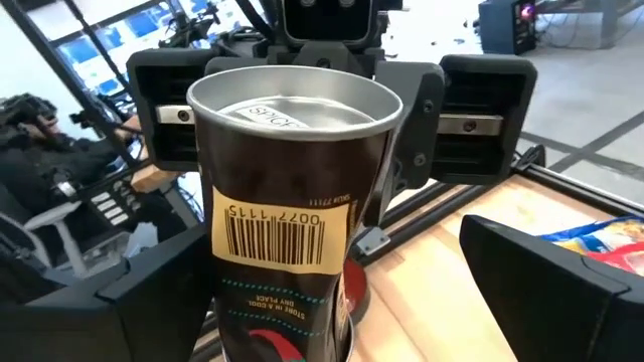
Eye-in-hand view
If I want to set a napkin beside the ramen packet at pixel (600, 237) on the side away from the dark cup at pixel (307, 135), which side of the ramen packet at pixel (600, 237) is that in the image, right or left? -> right
If the ramen packet at pixel (600, 237) were perfectly sharp in this shot, would any blur on the dark cup at pixel (307, 135) come from it being behind the focus or in front of the focus? -> in front of the focus
When painting this scene from back to front, would the ramen packet at pixel (600, 237) be painted before the dark cup at pixel (307, 135)? -> yes
Suppose someone pokes the ramen packet at pixel (600, 237) so it slides right in the picture; does it go away from the centre or toward the centre of the frame? -> away from the centre
If the robot must leave behind whichever item appears nearer the top of the photo, which of the ramen packet at pixel (600, 237) or the dark cup at pixel (307, 135) does it take? -> the ramen packet
